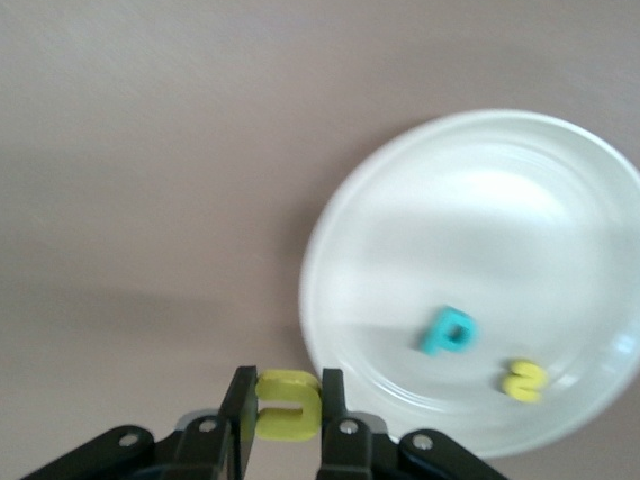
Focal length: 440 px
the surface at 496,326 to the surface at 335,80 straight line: 17.0 cm
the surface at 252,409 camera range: 14.7 cm
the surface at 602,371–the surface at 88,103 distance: 32.6 cm
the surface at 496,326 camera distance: 26.0 cm
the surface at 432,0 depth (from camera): 22.1 cm
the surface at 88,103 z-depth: 23.0 cm
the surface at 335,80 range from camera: 22.9 cm
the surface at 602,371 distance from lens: 25.3 cm
